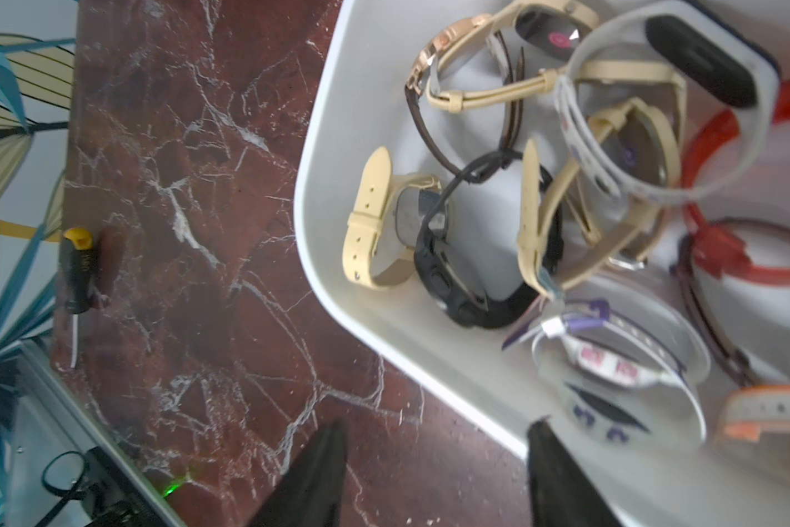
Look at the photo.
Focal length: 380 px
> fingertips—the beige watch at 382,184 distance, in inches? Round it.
The gap is 4 inches.
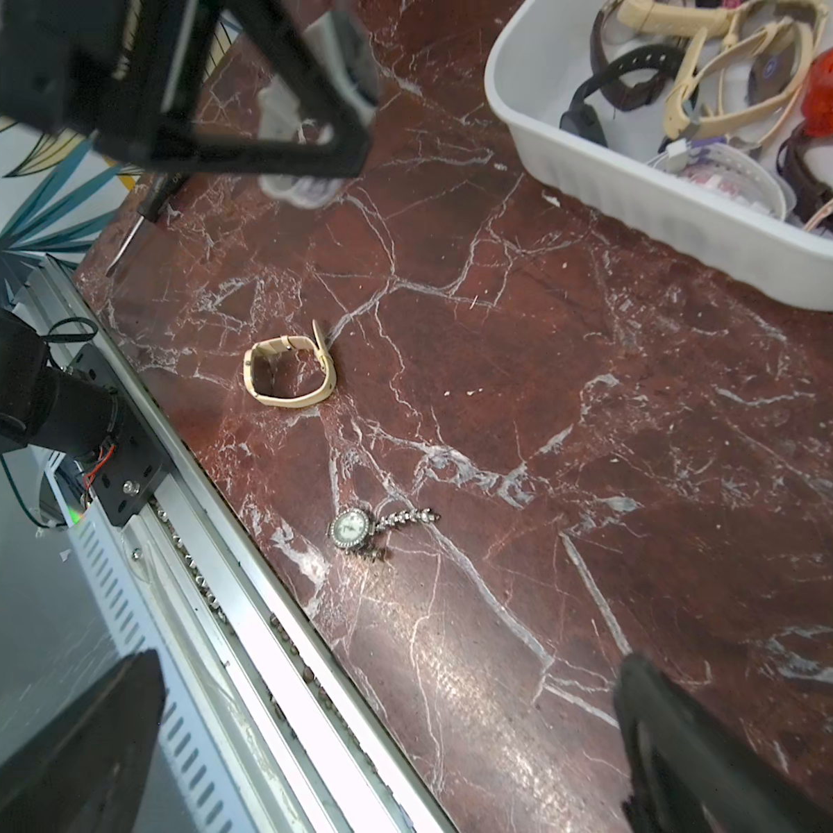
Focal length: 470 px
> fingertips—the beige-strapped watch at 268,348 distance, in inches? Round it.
The gap is 12 inches.
